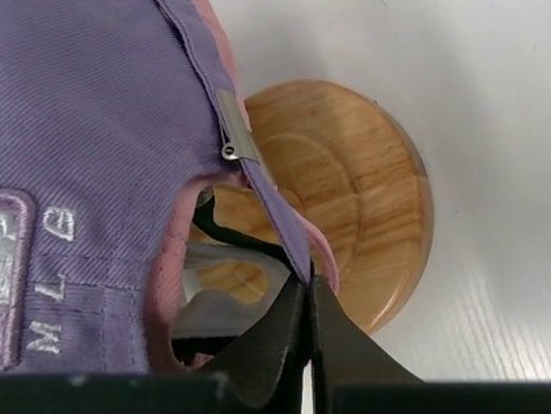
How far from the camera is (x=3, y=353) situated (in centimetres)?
10.1

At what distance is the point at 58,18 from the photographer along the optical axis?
0.121 metres

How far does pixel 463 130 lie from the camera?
0.827 ft

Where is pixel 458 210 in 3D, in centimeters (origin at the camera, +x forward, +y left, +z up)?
(25.3, -9.3, -0.2)

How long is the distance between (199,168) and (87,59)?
35 millimetres

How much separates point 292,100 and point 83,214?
18.6cm

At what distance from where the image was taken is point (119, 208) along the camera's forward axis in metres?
0.114

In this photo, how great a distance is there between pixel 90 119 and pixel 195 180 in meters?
0.027

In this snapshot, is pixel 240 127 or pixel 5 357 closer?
pixel 5 357

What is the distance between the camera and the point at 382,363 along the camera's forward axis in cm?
8.2

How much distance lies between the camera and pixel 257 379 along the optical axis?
0.248ft

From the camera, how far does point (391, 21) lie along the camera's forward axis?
27.6 cm

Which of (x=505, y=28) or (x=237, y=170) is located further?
(x=505, y=28)

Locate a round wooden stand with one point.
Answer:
(342, 186)

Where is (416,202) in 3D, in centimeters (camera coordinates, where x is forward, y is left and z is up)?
(24.2, -6.8, 0.2)

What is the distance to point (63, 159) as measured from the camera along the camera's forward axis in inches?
4.36

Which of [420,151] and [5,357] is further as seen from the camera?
[420,151]

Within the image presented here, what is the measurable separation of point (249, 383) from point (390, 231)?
183 mm
